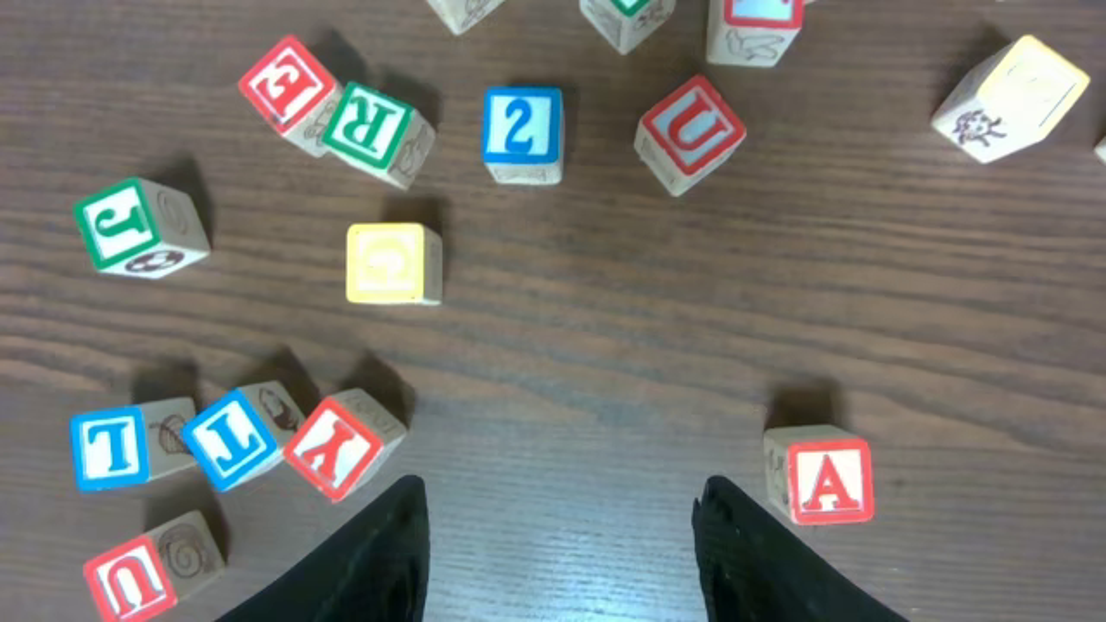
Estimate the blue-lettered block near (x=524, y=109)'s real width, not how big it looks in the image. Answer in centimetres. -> 3.1 cm or so.
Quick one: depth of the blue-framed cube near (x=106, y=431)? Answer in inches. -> That's 8.6 in.
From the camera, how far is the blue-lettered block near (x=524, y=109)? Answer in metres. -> Roughly 0.215 m from the viewpoint.
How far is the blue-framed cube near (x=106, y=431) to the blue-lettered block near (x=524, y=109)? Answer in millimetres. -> Just about 207 mm.
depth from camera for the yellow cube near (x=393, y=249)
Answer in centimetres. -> Somewhere near 21.5 cm.
